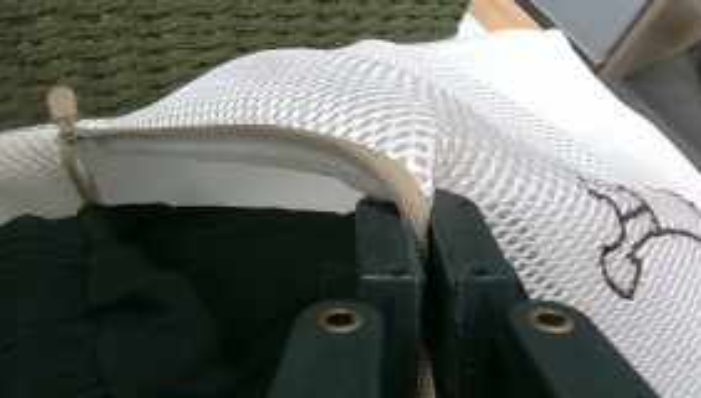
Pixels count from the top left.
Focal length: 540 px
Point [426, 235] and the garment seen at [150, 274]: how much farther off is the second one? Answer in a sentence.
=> The distance from the camera to the garment seen at [150, 274] exceeds that to point [426, 235] by 9.1 cm.
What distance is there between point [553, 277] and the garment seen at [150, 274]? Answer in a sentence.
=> A string stretched from point [553, 277] to the garment seen at [150, 274] would measure 13.1 cm.
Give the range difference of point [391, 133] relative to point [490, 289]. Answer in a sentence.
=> Taking point [490, 289] as the reference, point [391, 133] is farther away by 5.7 cm.
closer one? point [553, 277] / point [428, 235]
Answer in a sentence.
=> In this photo, of point [553, 277] and point [428, 235], the one closer to the camera is point [428, 235].
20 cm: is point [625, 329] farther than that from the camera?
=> No
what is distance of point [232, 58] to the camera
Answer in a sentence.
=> Point [232, 58] appears at a camera distance of 30.4 cm.
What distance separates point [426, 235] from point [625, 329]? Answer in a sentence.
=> The distance separating point [426, 235] and point [625, 329] is roughly 10.3 cm.
